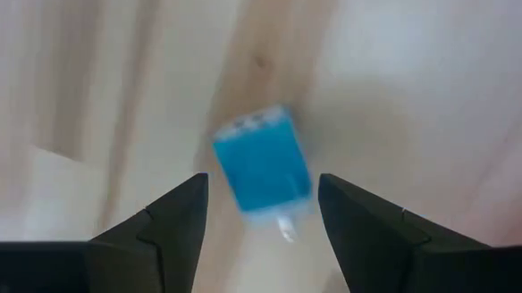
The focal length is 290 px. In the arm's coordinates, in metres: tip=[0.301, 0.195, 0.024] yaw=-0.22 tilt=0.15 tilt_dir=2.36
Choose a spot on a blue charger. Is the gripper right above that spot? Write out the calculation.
Blue charger: pixel (263, 160)
Going straight down, the gripper lands at: (265, 179)
Error right in the picture ~ -0.002 m
Error up in the picture ~ 0.008 m
Picture right, in the arm's axes = (cos(yaw), sin(yaw)) = (cos(-0.22), sin(-0.22)) = (0.976, -0.218)
Picture up, in the arm's axes = (-sin(yaw), cos(yaw)) = (0.218, 0.976)
Move = error right * picture right + error up * picture up = -0.002 * (0.976, -0.218) + 0.008 * (0.218, 0.976) = (0.000, 0.008) m
New position = tip + move = (0.301, 0.195) + (0.000, 0.008) = (0.301, 0.203) m
Distance to move = sqrt(0.000**2 + 0.008**2) = 0.008 m
Lined up (within 0.02 m)? 0.008 < 0.02, so yes
